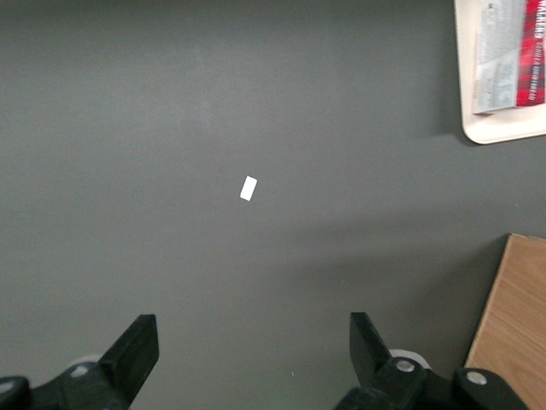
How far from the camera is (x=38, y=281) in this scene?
0.59 m

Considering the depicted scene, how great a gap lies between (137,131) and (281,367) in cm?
48.6

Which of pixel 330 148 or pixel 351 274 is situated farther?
pixel 351 274

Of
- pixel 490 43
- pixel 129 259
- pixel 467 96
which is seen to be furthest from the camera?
pixel 129 259

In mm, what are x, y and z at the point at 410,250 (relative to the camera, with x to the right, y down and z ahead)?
(232, 71, 566)

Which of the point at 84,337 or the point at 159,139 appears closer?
the point at 159,139

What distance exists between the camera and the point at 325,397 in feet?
2.03

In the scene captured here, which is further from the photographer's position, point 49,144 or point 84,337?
point 84,337

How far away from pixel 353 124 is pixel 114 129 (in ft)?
1.27

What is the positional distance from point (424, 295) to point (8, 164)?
744 millimetres

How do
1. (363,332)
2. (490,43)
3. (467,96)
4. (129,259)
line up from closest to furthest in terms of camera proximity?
(363,332)
(490,43)
(467,96)
(129,259)

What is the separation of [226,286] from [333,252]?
0.648ft

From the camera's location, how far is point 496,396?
8.7 centimetres

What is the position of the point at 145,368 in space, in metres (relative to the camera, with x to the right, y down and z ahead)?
(-0.053, 0.065, 0.135)

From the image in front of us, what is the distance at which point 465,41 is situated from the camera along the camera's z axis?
1.644 feet

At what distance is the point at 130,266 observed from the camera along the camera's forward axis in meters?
0.58

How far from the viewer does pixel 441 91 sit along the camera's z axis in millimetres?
519

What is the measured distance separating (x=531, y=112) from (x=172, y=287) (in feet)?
2.15

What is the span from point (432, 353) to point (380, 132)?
408 millimetres

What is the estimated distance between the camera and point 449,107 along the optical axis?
0.52 m

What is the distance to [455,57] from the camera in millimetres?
509

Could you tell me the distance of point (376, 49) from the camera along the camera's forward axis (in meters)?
0.51

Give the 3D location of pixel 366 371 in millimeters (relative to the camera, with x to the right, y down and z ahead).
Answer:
(33, 58, 119)
